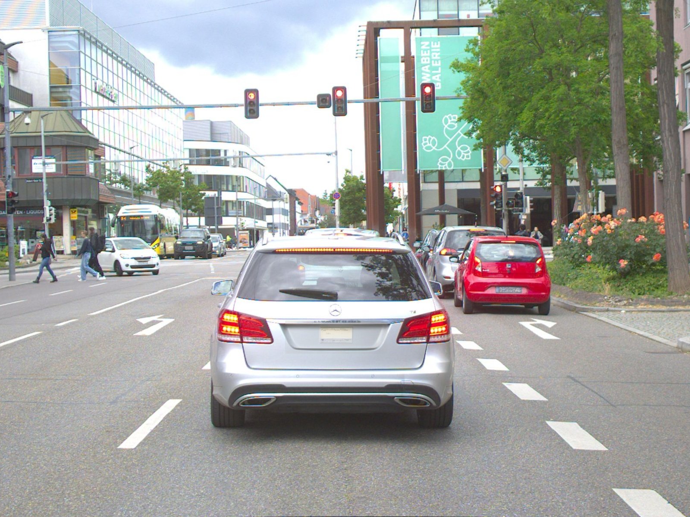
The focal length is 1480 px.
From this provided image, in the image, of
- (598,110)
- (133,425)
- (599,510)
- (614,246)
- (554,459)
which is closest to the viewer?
(599,510)

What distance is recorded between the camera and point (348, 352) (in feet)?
33.6

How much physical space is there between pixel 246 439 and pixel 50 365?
6314 mm

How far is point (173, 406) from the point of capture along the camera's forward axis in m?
12.7

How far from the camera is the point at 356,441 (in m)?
10.6

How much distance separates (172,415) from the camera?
39.5 feet

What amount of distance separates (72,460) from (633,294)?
842 inches

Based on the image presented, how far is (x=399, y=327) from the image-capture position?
10.2 m

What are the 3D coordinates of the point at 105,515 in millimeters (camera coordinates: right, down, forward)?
(-1269, 1352, 7822)

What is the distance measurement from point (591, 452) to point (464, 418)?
69.2 inches

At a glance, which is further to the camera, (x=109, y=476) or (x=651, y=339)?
(x=651, y=339)

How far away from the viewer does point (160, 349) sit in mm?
18864

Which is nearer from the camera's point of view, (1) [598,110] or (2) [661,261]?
(2) [661,261]

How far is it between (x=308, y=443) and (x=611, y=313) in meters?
17.7

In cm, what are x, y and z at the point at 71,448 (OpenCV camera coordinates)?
(-186, 129, 1011)

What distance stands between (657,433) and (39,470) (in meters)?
4.65

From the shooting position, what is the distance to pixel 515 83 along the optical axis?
40.2 metres

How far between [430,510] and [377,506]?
1.05ft

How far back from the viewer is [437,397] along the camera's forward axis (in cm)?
1022

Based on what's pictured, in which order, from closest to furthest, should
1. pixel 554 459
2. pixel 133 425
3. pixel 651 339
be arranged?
pixel 554 459, pixel 133 425, pixel 651 339

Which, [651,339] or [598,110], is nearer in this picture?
[651,339]

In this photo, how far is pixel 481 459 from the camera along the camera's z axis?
992 cm

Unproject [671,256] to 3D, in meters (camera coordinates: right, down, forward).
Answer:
(6.74, -0.04, 30.44)
